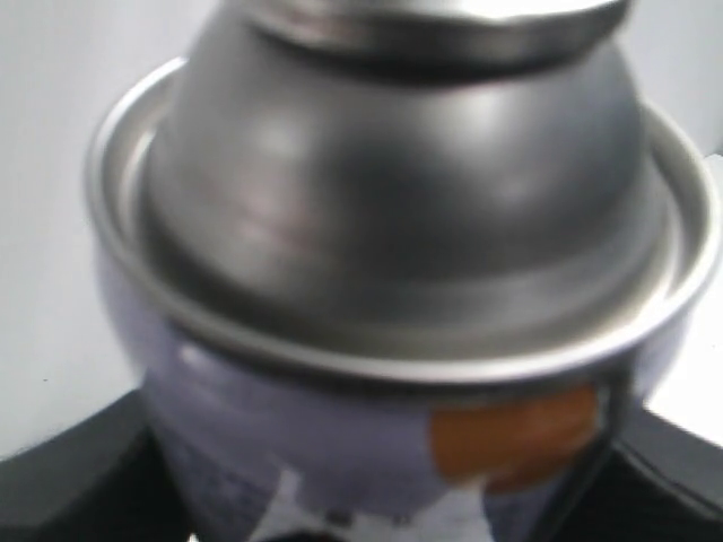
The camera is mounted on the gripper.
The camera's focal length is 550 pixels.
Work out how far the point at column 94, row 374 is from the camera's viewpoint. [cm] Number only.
51.9
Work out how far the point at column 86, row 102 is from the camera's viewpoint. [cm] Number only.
38.2
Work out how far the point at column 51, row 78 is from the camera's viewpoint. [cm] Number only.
36.6
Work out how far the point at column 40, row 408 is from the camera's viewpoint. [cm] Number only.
51.7
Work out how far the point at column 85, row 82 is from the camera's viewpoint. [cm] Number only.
37.6
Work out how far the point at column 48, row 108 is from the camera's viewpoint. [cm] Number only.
37.5
